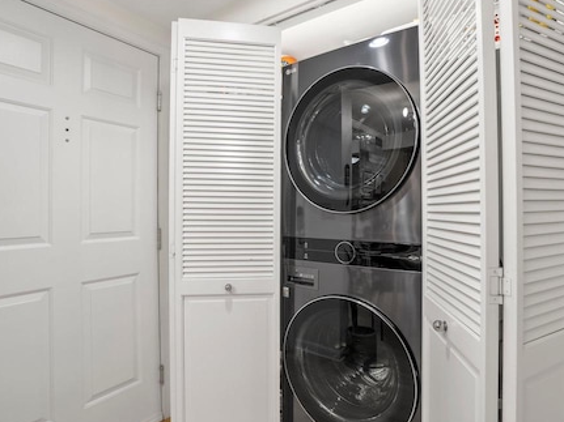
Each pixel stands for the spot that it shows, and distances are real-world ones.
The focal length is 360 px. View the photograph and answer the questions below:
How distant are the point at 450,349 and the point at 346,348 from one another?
0.52 meters

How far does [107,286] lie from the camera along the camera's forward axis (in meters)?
1.87

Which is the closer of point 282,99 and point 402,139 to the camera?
point 402,139

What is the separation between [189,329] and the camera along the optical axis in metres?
1.63

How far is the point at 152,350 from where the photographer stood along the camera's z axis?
208 centimetres

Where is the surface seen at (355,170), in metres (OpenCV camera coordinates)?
(0.29, -0.16, 1.40)

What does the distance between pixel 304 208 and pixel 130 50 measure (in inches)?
50.9

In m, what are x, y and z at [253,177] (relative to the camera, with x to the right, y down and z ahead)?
(-0.13, -0.16, 1.60)

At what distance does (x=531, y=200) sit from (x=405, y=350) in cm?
71

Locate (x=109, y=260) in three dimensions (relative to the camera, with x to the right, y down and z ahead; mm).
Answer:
(-873, 247, 1865)

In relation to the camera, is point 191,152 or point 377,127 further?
point 191,152

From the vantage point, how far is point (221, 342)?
164 cm

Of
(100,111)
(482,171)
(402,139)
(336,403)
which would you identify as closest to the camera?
(482,171)

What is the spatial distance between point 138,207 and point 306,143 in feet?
3.32

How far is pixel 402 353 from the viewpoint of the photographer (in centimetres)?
128

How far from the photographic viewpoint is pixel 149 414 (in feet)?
6.79

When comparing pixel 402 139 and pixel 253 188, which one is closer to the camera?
pixel 402 139

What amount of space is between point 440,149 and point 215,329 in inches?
47.4

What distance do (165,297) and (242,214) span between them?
0.85 meters

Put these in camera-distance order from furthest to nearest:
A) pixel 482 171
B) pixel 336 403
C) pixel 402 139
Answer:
pixel 336 403
pixel 402 139
pixel 482 171

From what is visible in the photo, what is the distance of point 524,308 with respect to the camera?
795 mm

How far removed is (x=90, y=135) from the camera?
1768 mm

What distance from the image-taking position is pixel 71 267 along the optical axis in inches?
68.0
